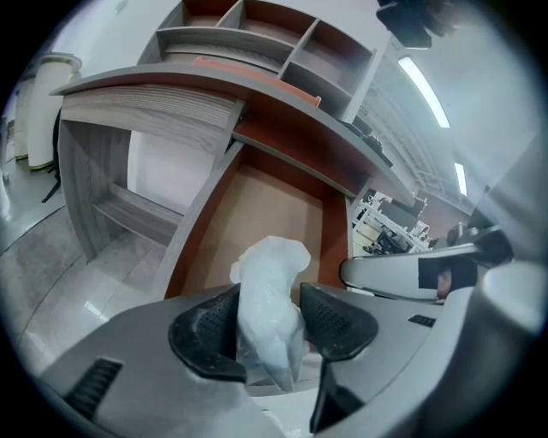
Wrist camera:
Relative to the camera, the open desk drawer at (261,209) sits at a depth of 19.0 centimeters.
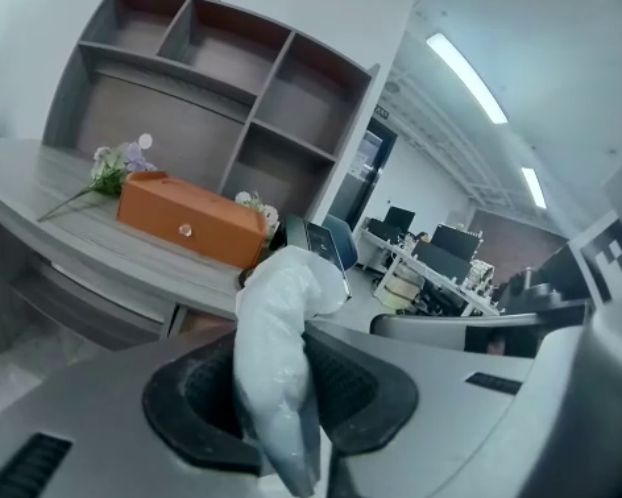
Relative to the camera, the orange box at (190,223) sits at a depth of 25.6 centimeters.
